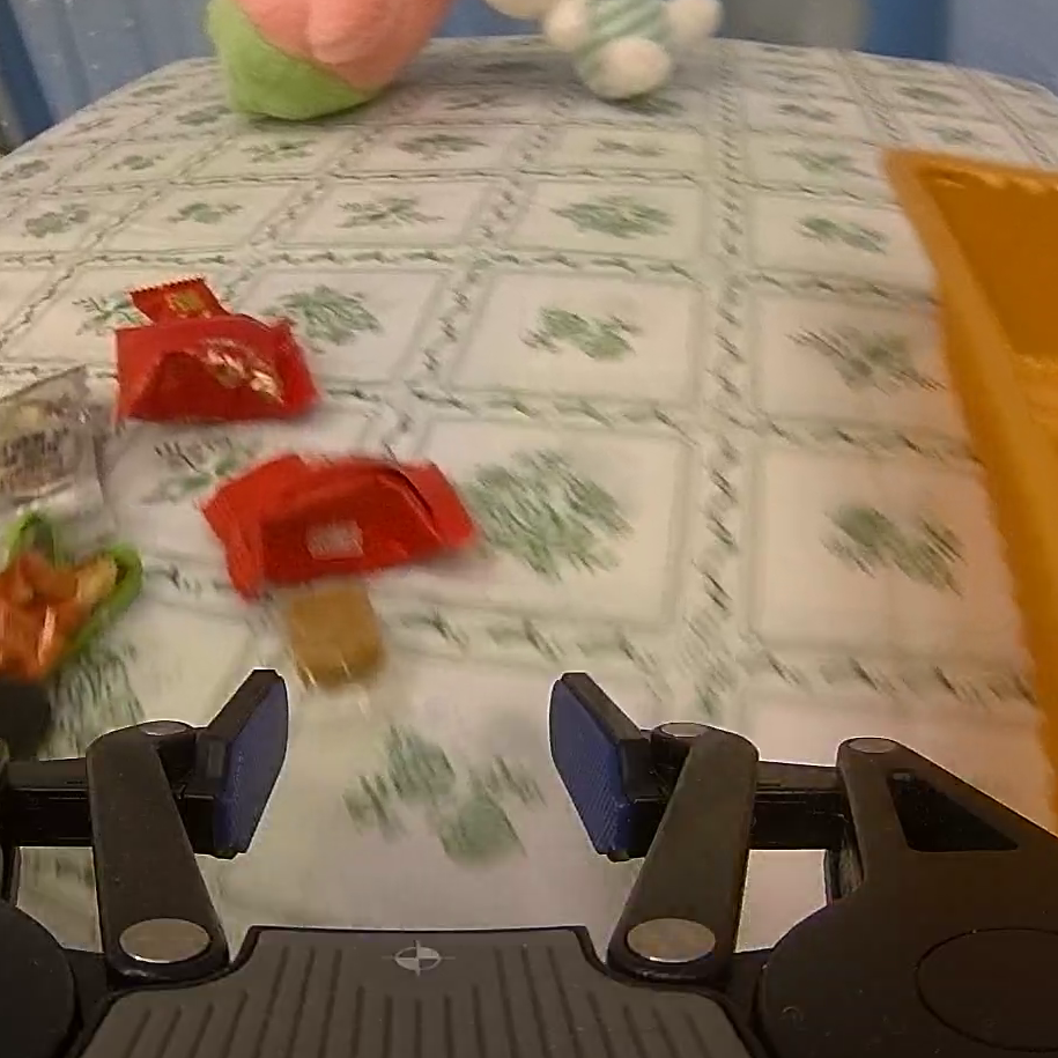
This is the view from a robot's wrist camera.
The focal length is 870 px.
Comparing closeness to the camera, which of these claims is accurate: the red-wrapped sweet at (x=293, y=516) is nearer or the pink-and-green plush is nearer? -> The red-wrapped sweet is nearer
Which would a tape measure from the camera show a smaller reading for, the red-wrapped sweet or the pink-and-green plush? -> The red-wrapped sweet
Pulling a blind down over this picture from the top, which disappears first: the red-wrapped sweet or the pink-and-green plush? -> The pink-and-green plush
